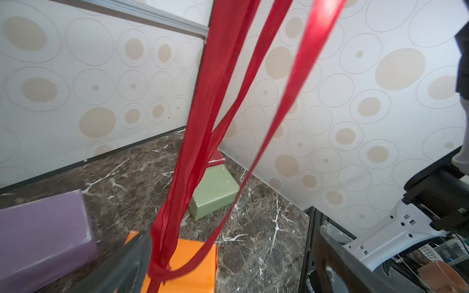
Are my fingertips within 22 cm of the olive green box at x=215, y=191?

Nope

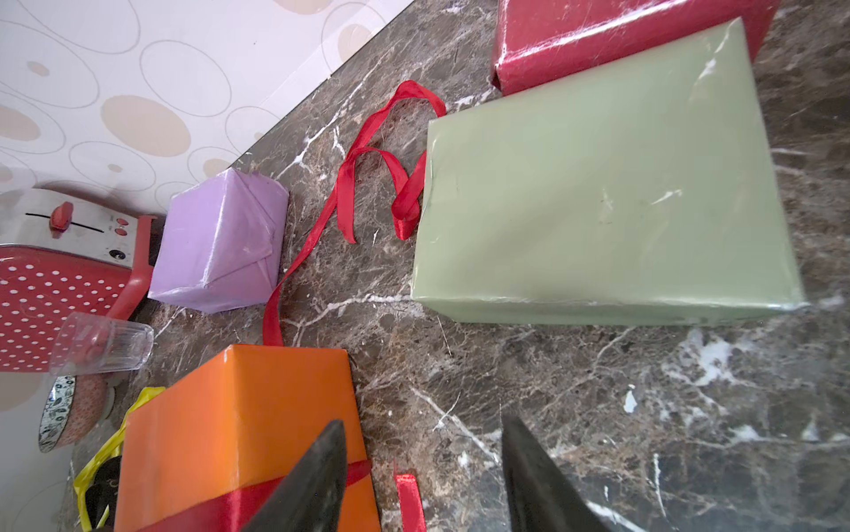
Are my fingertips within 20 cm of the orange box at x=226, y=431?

Yep

